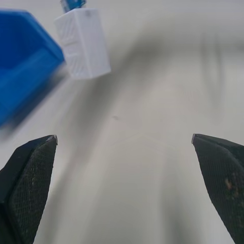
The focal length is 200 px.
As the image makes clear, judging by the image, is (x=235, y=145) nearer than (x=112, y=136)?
Yes

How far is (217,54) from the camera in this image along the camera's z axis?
29.4 cm

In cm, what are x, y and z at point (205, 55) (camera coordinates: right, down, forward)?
(11.9, -9.5, 29.2)

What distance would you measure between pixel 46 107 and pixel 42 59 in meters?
0.053

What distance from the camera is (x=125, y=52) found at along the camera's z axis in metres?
0.302

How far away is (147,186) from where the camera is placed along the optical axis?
150 millimetres

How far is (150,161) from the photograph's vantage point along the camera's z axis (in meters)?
0.166

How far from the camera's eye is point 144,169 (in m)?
0.161

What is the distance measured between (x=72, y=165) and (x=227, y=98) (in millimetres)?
180

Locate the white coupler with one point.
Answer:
[82, 42]

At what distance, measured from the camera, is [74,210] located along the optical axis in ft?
0.454

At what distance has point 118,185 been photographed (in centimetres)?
15.2

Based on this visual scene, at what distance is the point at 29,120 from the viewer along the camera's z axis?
8.15 inches

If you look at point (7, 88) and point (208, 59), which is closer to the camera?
point (7, 88)

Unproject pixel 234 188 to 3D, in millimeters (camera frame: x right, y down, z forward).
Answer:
(39, 23, 72)

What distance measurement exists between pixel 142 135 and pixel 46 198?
0.390ft

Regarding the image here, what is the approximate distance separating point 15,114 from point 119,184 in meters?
0.141

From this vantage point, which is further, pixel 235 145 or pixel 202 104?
pixel 202 104
